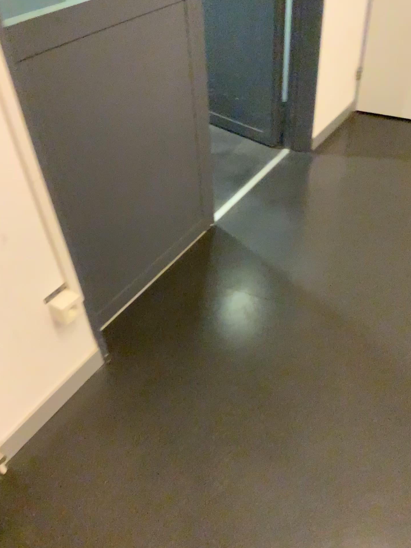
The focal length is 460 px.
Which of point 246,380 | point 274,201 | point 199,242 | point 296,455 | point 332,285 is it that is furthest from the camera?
point 274,201

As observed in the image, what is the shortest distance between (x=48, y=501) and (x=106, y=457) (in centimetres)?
19

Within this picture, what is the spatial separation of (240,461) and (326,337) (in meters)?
0.56

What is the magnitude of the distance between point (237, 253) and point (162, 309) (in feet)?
1.46

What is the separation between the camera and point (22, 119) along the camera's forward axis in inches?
40.7

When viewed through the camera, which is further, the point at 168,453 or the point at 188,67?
the point at 188,67

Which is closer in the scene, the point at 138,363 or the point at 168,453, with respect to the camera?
the point at 168,453

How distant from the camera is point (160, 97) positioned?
64.5 inches

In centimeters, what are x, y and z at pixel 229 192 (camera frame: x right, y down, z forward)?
(12, -43, 241)

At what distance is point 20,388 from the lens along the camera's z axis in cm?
134

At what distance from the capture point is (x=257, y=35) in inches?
97.9

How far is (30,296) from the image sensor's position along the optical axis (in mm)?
1254

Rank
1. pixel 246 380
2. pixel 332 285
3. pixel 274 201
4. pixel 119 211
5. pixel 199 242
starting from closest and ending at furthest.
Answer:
pixel 246 380
pixel 119 211
pixel 332 285
pixel 199 242
pixel 274 201

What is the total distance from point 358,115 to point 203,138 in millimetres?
1679

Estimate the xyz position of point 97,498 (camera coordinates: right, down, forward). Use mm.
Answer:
(-296, 619, 1279)

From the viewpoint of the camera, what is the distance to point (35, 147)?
1.08 meters

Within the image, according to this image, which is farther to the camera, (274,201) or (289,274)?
(274,201)

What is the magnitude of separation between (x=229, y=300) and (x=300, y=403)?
517 mm

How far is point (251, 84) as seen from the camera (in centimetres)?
267

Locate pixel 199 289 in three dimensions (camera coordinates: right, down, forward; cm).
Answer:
(-3, 6, 188)

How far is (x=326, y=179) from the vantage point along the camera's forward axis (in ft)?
8.12

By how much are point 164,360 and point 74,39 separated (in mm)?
1034

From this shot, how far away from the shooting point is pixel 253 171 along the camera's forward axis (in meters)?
2.58
